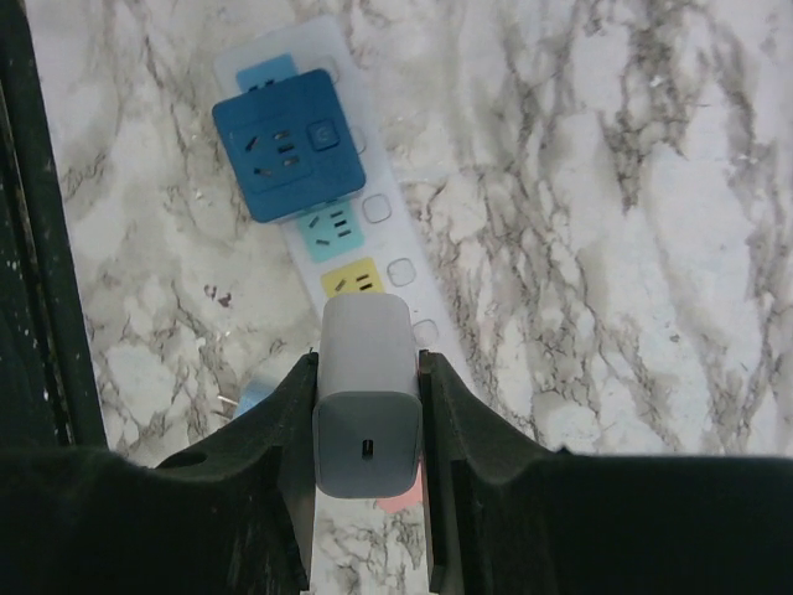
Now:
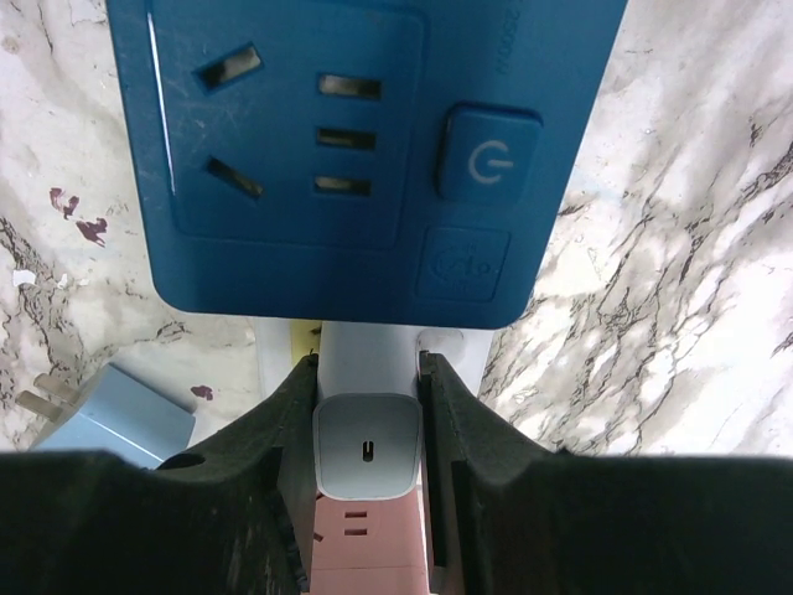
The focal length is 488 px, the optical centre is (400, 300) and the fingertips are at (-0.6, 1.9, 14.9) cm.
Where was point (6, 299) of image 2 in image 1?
[195, 359]
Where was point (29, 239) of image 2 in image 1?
[199, 319]
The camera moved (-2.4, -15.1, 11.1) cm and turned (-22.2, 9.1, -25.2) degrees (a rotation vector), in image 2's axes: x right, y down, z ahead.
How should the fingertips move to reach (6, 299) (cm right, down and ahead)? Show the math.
Same point in image 1: (195, 359)
Lens distortion: small
Without the rotation = (195, 359) rotated by (22.2, -9.1, 25.2) degrees = (118, 39)
Shift in y = 39 - 299 = -260 px
Pixels from centre = 39 - 300 = -261 px
Depth = (focal length * move down - pixels from centre * move ahead) / shift = (488 * (-15.1) - (-261) * 11.1) / (-260) = (-7368.8 - (-2897.1)) / (-260) = -4471.7 / (-260) = 17.2 cm
Right of the camera ~ -14.1 cm
Down from the camera ~ -0.1 cm
Offset = (right, down, depth) - fingertips = (-14.1, -0.1, 17.2) - (-0.6, 1.9, 14.9) = (-13.5, -2.0, 2.3) cm
Between the fingers? no
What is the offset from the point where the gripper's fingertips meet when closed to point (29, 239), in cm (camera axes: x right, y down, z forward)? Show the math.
Same point in image 1: (199, 319)
Lens distortion: small
Without the rotation = (199, 319) rotated by (22.2, -9.1, 25.2) degrees = (135, -7)
Shift in y = -7 - 239 = -246 px
Pixels from centre = -7 - 300 = -307 px
Depth = (focal length * move down - pixels from centre * move ahead) / shift = (488 * (-15.1) - (-307) * 11.1) / (-246) = (-7368.8 - (-3407.7)) / (-246) = -3961.1 / (-246) = 16.1 cm
Right of the camera ~ -12.5 cm
Down from the camera ~ -2.0 cm
Offset = (right, down, depth) - fingertips = (-12.5, -2.0, 16.1) - (-0.6, 1.9, 14.9) = (-11.9, -3.9, 1.2) cm
Between the fingers? no
